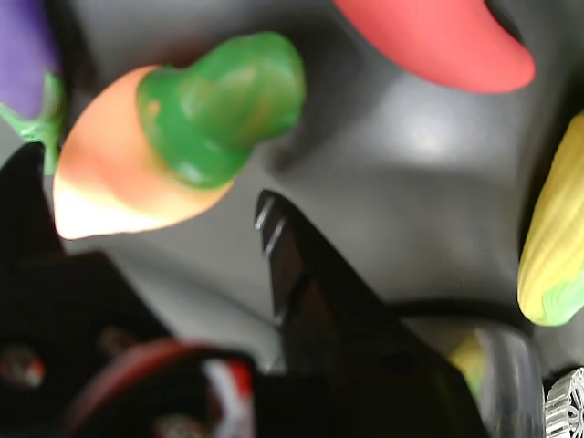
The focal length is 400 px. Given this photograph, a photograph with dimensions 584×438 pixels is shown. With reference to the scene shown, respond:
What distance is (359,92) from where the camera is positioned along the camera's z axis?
0.384ft

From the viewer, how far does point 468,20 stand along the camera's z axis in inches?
2.78

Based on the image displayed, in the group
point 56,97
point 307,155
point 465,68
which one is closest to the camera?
point 465,68

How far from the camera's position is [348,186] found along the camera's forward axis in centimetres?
14.7

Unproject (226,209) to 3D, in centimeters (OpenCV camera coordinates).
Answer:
(-2.3, -0.5, 16.5)

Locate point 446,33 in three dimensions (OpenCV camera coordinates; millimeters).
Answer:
(36, -42, 72)

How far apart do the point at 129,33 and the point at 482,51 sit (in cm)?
10.5

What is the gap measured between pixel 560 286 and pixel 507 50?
8.6 centimetres

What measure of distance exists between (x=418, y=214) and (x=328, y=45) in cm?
7.9

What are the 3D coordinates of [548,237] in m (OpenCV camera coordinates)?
(0.094, 0.006, 0.111)

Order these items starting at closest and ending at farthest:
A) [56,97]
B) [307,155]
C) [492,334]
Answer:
[56,97]
[307,155]
[492,334]

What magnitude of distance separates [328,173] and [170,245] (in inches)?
3.59

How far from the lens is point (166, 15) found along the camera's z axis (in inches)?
4.06

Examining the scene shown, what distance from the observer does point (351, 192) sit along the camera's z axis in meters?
0.15

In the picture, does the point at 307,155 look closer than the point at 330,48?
No

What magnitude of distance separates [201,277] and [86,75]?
0.12m

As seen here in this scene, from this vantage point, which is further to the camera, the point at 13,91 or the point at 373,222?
the point at 373,222

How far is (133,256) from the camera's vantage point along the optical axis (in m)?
0.20

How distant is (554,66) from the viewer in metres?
0.09

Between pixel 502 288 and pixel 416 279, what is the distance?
5.2cm

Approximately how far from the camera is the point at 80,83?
0.12 meters

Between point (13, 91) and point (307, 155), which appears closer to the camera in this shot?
point (13, 91)

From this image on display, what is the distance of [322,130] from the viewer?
0.13 m
